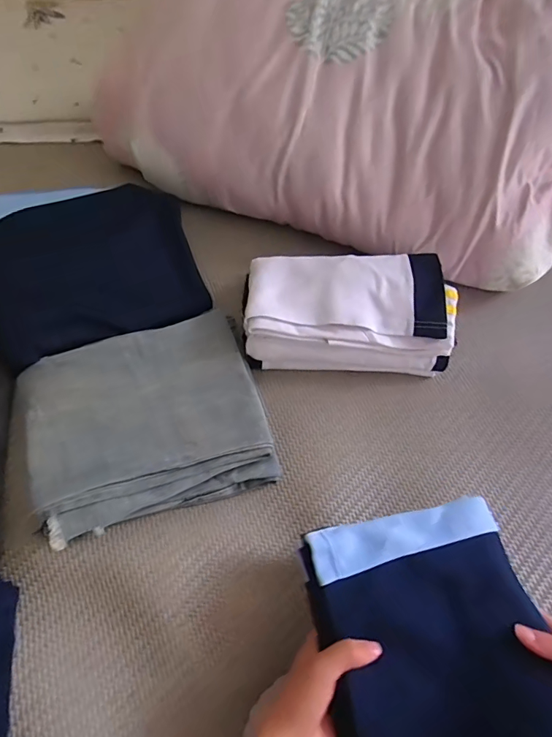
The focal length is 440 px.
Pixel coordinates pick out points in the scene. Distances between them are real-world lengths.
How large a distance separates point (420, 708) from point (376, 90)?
0.685 metres

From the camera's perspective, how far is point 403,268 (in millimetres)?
553

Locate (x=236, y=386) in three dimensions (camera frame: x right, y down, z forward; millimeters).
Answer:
(-47, 21, 523)

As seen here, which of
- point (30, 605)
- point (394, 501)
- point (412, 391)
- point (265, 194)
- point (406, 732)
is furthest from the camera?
point (265, 194)

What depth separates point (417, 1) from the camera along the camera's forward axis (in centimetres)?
61.9

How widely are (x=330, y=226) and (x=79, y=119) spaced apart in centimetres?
52.5

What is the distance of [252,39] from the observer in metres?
0.581

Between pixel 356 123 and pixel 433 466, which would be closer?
pixel 433 466

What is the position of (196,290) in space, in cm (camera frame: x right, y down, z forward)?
(-10.8, -10.6, 59.6)

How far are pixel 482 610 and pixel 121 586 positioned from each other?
13.17 inches

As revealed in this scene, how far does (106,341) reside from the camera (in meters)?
0.527

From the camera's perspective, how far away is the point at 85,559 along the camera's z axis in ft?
1.454

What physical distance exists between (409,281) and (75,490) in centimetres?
44.7

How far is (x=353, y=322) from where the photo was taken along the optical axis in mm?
518

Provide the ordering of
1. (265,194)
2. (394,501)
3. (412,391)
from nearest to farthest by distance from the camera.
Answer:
(394,501), (412,391), (265,194)

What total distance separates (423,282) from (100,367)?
403mm

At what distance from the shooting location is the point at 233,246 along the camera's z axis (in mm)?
685

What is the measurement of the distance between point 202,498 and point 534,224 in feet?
1.788

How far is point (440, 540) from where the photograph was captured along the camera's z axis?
396mm

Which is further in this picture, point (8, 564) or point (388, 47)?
point (388, 47)

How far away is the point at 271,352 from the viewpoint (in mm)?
541

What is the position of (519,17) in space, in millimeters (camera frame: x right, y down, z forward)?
(342, -493, 613)
